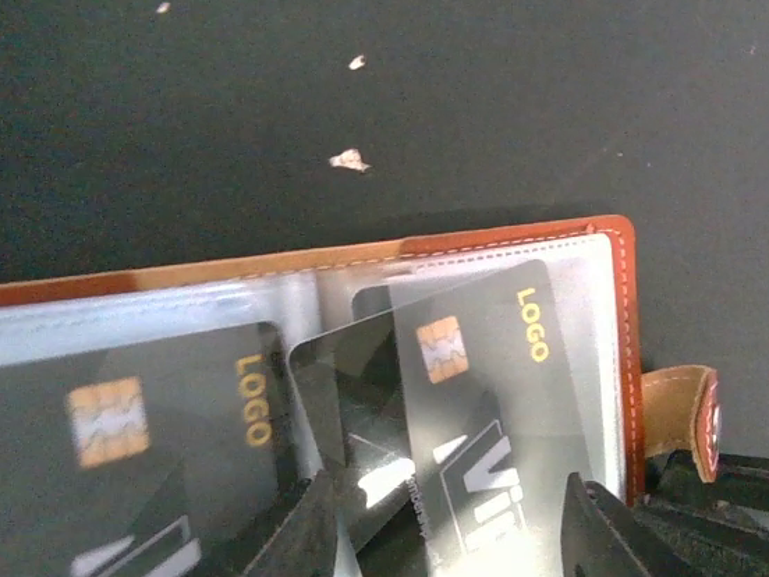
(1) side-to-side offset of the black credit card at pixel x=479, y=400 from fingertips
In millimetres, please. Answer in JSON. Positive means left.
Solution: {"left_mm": -6}
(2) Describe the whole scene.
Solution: An open card holder with brown stitched edges and clear plastic pockets lies on a dark surface marked with a few pale chips. Dark cards with gold chips and yellow lettering are in view, one of them tilted at an angle. Dark gripper fingers reach in from the bottom of the picture.
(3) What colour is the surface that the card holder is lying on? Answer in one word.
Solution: Black
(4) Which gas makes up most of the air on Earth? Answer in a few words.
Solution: Nitrogen gas
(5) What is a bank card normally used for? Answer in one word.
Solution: Payment
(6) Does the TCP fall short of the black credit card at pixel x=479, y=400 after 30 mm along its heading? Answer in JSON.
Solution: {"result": false}
